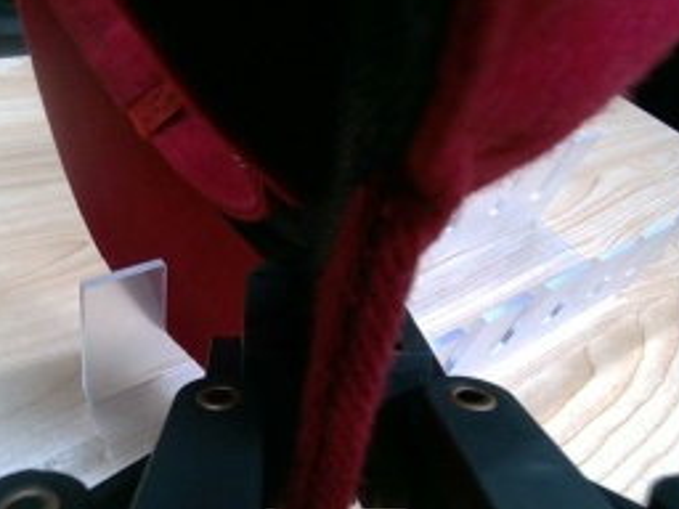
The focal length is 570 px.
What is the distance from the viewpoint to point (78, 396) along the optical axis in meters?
0.201

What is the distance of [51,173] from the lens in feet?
0.925

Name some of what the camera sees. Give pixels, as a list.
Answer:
- small clear plastic stand [125,327]

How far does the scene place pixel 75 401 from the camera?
0.200 m

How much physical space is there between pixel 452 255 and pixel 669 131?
34.3 centimetres

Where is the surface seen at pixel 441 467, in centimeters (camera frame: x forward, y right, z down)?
(6.9, 1.2, 2.5)

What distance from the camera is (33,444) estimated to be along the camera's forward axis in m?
0.184

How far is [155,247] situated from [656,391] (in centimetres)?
26.3

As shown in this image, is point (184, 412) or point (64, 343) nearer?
point (184, 412)

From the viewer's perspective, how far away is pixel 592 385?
0.964 feet

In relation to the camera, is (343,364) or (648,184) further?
(648,184)

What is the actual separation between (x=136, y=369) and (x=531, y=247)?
252 mm

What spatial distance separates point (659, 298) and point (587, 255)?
0.045 m

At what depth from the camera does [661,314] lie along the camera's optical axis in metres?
0.356

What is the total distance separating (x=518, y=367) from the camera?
0.287 m

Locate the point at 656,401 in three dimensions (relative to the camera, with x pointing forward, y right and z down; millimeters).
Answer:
(300, 153, 73)

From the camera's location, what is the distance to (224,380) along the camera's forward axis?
0.250 ft

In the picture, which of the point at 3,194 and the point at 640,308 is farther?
the point at 640,308
